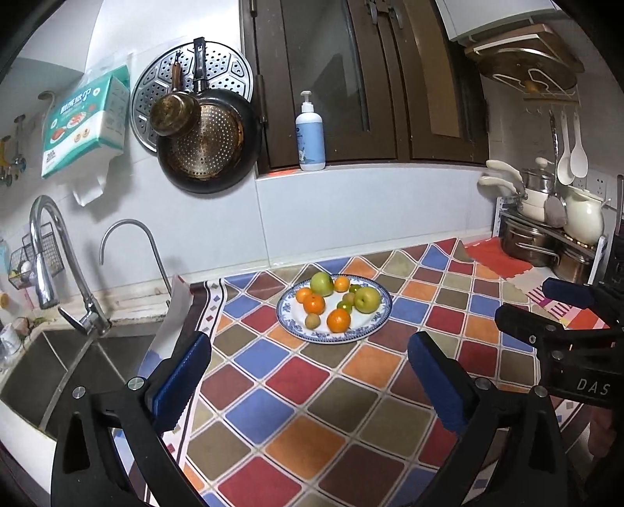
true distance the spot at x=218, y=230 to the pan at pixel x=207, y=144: 20 cm.
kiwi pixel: x=312, y=321
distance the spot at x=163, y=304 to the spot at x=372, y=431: 55 cm.
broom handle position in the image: Broom handle not found.
